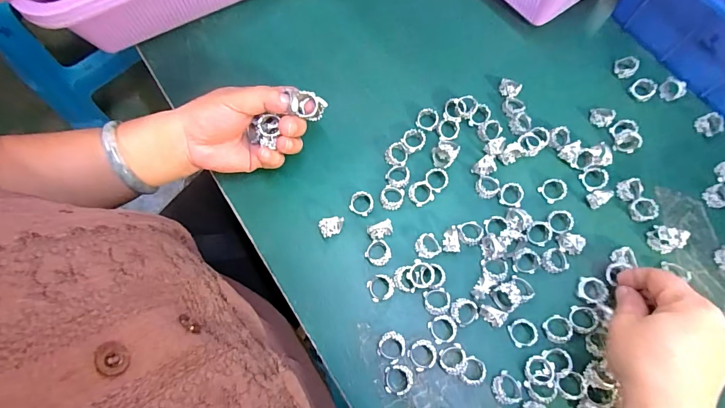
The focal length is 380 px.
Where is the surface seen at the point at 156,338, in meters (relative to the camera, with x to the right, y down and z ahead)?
(-0.097, 0.063, 0.180)

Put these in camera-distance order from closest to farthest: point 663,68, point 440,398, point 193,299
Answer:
point 193,299
point 440,398
point 663,68

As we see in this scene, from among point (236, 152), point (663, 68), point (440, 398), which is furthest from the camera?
point (663, 68)

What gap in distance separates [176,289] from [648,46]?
1.701 feet

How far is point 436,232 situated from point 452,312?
7.2 cm

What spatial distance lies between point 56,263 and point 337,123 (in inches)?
10.62

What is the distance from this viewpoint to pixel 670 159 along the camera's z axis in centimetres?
37.9

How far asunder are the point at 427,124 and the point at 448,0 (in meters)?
0.17

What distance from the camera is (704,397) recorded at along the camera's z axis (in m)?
0.22

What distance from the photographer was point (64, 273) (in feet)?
0.56

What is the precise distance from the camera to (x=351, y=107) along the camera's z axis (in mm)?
399

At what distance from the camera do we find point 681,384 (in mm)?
223

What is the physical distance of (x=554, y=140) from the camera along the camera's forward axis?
1.232 ft

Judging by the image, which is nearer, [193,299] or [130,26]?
[193,299]

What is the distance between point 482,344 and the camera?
0.32m

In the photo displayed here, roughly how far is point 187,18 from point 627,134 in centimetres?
47.0

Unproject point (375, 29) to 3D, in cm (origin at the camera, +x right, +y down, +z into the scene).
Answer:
(1.5, -19.5, 42.7)

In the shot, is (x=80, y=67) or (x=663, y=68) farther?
(x=80, y=67)

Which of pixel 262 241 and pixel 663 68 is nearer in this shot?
pixel 262 241

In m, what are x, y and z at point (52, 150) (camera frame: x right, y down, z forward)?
(-0.251, -0.044, 0.308)

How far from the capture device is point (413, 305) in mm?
327

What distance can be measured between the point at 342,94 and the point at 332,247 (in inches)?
6.54

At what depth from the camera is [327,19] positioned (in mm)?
436
